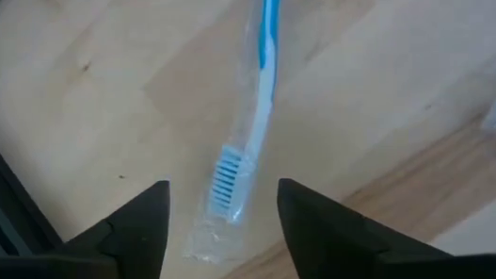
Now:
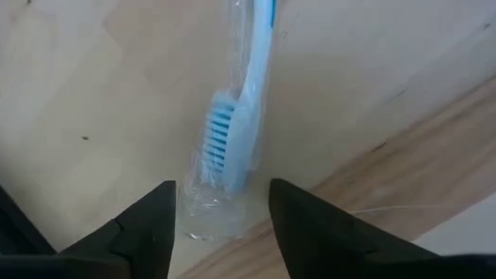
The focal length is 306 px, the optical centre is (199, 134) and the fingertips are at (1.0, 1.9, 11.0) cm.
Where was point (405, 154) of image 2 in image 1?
[375, 199]
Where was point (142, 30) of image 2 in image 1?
[174, 95]
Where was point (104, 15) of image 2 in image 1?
[145, 82]
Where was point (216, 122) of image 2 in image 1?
[225, 168]
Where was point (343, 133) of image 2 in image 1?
[327, 181]
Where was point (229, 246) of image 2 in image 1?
[237, 271]
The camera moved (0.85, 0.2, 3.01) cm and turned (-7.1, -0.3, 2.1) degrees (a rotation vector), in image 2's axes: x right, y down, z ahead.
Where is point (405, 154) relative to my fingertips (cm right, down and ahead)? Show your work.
Match in image 1: (375, 199)
Lens distortion: small
With the camera's turn undone = (375, 199) rotated by (7.1, 0.3, -2.1) degrees = (376, 154)
Parallax in x = 376 - 405 = -29 px
Pixels from centre = 376 - 199 = 177 px
Depth = (focal length * move right - pixels from centre * move ahead) / parallax = (306 * 0.85 - 177 * 3.01) / (-29) = (260.1 - 532.77) / (-29) = -272.67 / (-29) = 9.4 cm
Right of the camera = (x - centre x) * depth / focal length = (405 - 199) * 9.4 / 306 = 6.3 cm
Down from the camera = (y - centre y) * depth / focal length = (154 - 134) * 9.4 / 306 = 0.6 cm
From the fingertips = (right, down, depth) - fingertips = (6.3, 0.6, 9.4) - (1.0, 1.9, 11.0) = (5.3, -1.3, -1.6) cm
Would closing now pinch that exact spot? no
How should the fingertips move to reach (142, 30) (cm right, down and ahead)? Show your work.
Match in image 1: (174, 95)
Lens distortion: small
With the camera's turn undone = (174, 95) rotated by (7.1, 0.3, -2.1) degrees = (173, 57)
Parallax in x = 173 - 142 = 31 px
Pixels from centre = 173 - 199 = -26 px
Depth = (focal length * move right - pixels from centre * move ahead) / parallax = (306 * 0.85 - (-26) * 3.01) / 31 = (260.1 - (-78.26)) / 31 = 338.36 / 31 = 10.9 cm
Right of the camera = (x - centre x) * depth / focal length = (142 - 199) * 10.9 / 306 = -2.0 cm
Down from the camera = (y - centre y) * depth / focal length = (30 - 134) * 10.9 / 306 = -3.7 cm
From the fingertips = (right, down, depth) - fingertips = (-2.0, -3.7, 10.9) - (1.0, 1.9, 11.0) = (-3.0, -5.6, -0.1) cm
Would closing now pinch that exact spot? no
